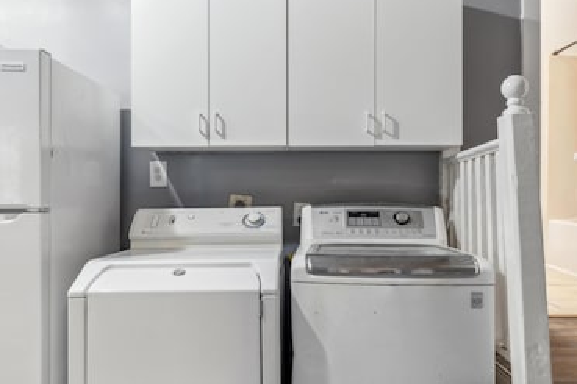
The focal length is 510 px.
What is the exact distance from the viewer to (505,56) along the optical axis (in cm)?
239

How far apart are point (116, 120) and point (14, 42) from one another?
65cm

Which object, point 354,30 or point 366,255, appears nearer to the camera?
point 366,255

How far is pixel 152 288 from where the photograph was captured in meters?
1.55

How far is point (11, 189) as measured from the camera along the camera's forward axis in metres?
1.60

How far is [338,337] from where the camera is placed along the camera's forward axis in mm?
1577

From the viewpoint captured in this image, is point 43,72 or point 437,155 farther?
point 437,155

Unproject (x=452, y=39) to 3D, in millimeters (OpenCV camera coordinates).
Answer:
(661, -612, 2046)

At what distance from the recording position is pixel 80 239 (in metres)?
1.89

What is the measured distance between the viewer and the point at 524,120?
1.45 meters

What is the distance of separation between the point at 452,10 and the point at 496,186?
814mm

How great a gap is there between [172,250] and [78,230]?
36 cm

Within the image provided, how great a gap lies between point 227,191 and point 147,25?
80 cm

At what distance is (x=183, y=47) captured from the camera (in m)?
2.09

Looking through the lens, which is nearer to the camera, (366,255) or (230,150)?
(366,255)

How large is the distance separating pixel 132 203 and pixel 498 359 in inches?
66.7

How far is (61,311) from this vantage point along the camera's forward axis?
5.57 feet

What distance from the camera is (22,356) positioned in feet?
5.18

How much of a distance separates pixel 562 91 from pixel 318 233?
3.75 metres

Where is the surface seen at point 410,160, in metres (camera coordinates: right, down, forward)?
(0.58, -0.15, 2.40)

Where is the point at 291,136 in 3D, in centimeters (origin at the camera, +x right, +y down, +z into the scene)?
(1, -23, 209)
